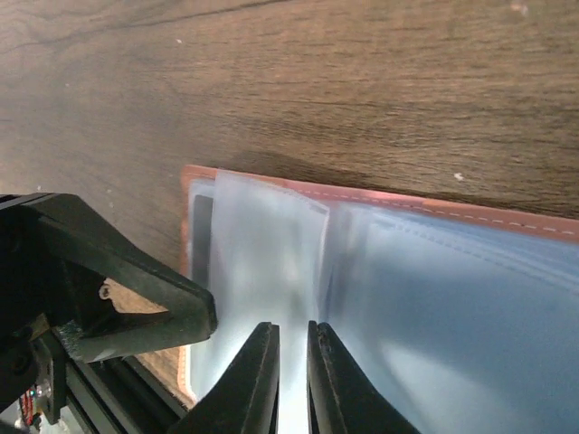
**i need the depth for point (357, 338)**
About 101 millimeters.

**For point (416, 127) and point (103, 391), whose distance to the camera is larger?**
Point (103, 391), by depth.

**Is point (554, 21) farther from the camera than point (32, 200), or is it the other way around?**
My answer is point (32, 200).

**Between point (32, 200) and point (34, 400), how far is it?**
approx 286 millimeters

